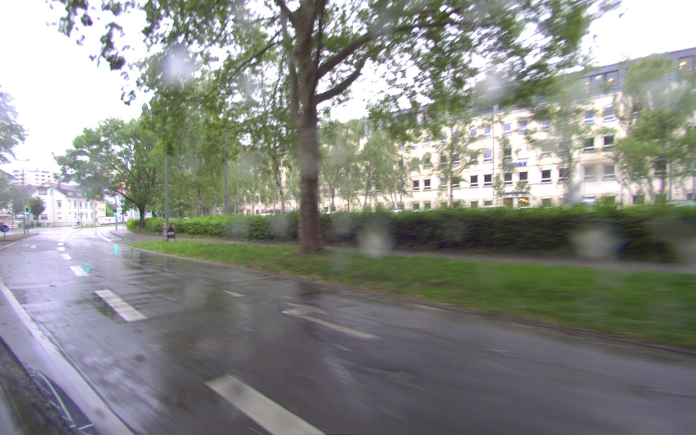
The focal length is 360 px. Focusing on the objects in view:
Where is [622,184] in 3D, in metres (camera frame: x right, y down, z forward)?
(34.80, -3.81, 44.93)

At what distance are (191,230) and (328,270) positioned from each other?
21.5 metres

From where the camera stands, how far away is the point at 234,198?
166 feet

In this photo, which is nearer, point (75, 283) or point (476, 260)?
point (75, 283)

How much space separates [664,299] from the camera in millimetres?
6004

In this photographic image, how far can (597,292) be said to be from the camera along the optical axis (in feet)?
21.6

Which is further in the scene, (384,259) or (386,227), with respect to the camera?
(386,227)

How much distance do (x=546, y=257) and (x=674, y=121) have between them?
18.5m

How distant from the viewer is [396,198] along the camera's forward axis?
6513 centimetres

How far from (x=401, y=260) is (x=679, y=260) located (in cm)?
740

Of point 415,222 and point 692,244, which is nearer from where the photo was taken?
point 692,244

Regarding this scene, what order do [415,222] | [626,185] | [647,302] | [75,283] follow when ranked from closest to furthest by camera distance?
1. [647,302]
2. [75,283]
3. [415,222]
4. [626,185]

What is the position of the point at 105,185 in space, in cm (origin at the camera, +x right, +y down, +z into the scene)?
(-2290, -288, 3489)

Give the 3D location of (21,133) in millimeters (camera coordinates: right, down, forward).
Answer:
(-32960, -8200, 37132)

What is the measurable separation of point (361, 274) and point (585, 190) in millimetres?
49665

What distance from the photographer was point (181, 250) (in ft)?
56.2

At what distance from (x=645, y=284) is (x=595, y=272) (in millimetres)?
1222

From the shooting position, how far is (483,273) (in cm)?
848

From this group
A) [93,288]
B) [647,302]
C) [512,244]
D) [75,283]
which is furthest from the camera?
[512,244]

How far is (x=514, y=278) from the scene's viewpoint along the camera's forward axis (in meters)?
7.91

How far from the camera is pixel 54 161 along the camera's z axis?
36004mm

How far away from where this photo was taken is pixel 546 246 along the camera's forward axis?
470 inches

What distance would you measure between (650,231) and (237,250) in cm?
1491
